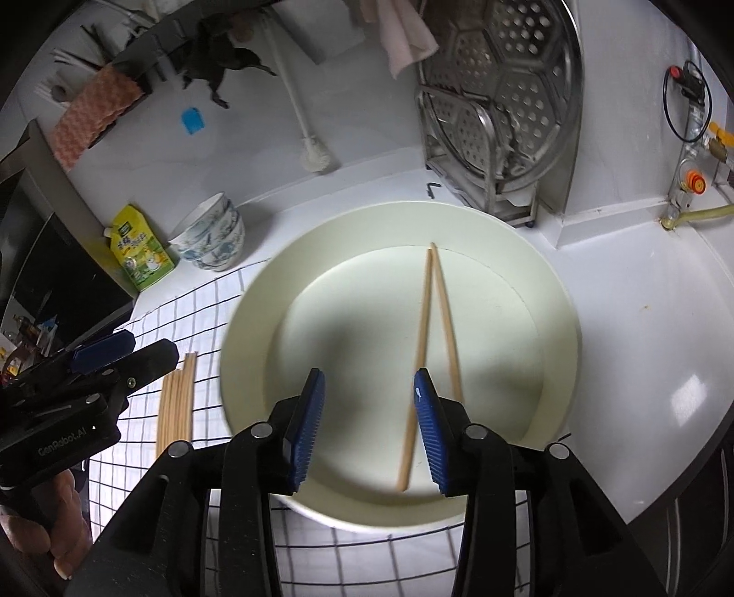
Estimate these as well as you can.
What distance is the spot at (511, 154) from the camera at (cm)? approximately 23.4 cm
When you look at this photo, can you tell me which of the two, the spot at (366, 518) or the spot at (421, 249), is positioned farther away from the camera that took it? the spot at (421, 249)
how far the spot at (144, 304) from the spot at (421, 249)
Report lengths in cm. approximately 55.6 cm
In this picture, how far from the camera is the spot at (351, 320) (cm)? approximately 28.0 cm
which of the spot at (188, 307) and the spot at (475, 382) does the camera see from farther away the spot at (188, 307)
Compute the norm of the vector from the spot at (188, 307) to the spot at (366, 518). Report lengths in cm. approximately 39.7 cm
